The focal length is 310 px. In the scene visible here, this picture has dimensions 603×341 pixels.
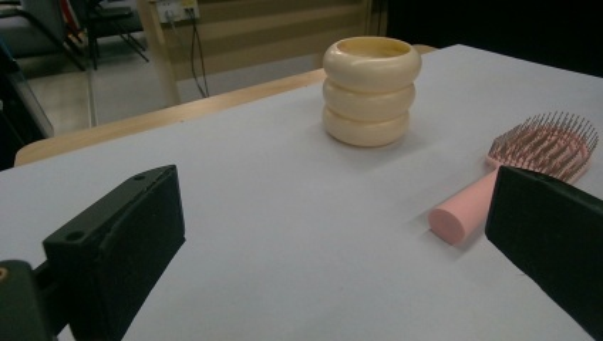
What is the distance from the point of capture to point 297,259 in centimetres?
23.5

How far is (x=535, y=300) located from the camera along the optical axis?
0.668ft

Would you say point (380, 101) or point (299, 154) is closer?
point (380, 101)

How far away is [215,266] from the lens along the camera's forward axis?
231mm

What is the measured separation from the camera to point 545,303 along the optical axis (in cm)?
20.2

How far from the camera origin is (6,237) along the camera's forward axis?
0.841 feet

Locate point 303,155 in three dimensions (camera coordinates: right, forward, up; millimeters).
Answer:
(2, 345, 17)

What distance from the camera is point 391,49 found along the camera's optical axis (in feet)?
1.147

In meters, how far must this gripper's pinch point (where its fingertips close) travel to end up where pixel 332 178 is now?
0.201

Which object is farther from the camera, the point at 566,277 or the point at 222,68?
the point at 222,68

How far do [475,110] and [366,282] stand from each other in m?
0.324

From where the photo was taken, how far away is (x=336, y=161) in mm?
333

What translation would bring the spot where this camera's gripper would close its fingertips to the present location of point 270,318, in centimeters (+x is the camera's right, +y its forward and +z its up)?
(-3.0, 8.7, -9.4)

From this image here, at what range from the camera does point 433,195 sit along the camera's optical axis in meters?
0.288

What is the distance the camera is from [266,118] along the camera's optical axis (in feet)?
1.363

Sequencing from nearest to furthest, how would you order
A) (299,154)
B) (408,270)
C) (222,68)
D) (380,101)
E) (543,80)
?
1. (408,270)
2. (380,101)
3. (299,154)
4. (543,80)
5. (222,68)

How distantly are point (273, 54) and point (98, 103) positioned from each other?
1.428 m

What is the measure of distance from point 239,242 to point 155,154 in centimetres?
17.4

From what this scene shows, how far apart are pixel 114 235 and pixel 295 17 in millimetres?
1721

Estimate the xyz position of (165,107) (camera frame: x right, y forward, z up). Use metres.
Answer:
(-0.928, 2.101, 0.435)

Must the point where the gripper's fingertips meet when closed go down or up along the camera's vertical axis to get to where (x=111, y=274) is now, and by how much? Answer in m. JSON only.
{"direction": "down", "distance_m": 0.019}

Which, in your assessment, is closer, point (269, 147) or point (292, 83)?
point (269, 147)

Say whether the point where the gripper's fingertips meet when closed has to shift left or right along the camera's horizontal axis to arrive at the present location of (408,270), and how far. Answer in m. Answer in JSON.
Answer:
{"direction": "right", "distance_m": 0.068}

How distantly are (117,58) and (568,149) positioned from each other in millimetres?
3535

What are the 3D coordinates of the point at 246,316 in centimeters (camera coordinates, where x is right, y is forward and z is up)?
(-3.6, 20.0, -9.5)

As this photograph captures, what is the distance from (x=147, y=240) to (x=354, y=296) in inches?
6.66

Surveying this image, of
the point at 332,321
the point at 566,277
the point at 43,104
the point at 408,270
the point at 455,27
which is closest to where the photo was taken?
the point at 566,277
